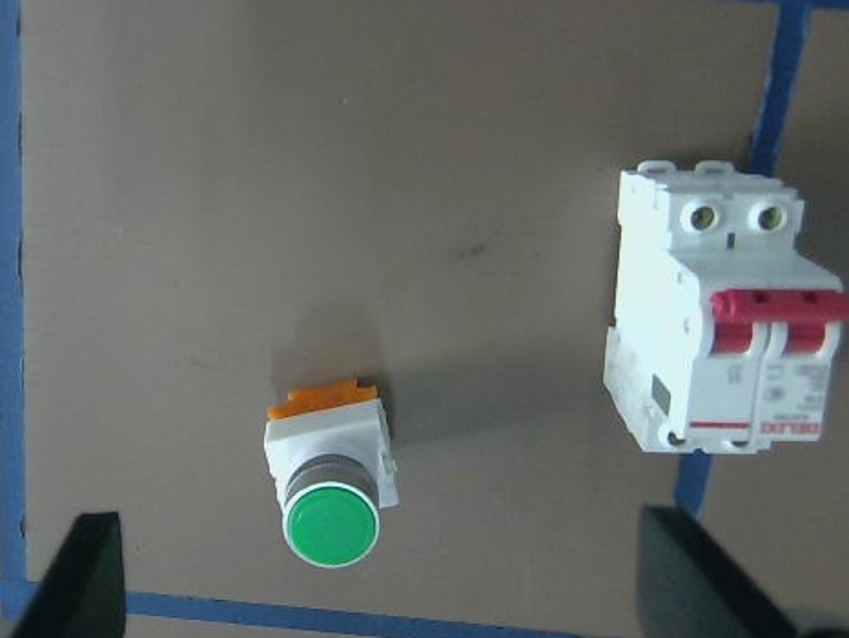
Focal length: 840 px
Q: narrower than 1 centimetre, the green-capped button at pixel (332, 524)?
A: no
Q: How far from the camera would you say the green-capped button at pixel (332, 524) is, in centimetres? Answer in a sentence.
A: Along the camera's viewing axis, the green-capped button at pixel (332, 524) is 23.0 centimetres out.
